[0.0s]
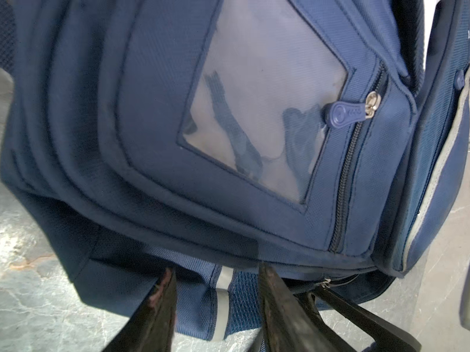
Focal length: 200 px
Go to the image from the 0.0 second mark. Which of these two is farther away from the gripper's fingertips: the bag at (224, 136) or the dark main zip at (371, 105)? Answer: dark main zip
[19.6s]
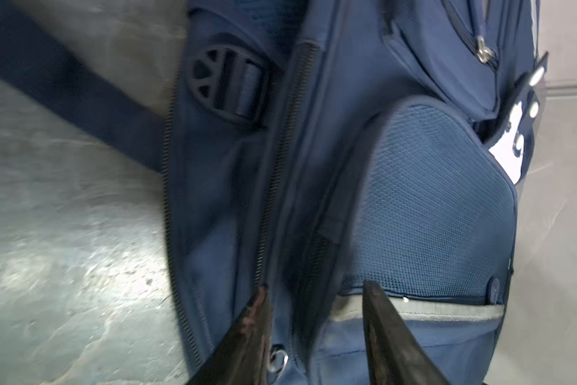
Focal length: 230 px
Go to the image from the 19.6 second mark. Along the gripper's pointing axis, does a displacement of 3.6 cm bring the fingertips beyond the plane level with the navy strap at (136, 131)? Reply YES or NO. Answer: NO.
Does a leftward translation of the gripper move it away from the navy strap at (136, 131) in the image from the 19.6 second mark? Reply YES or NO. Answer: NO.
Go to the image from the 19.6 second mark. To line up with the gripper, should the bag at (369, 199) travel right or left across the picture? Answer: left
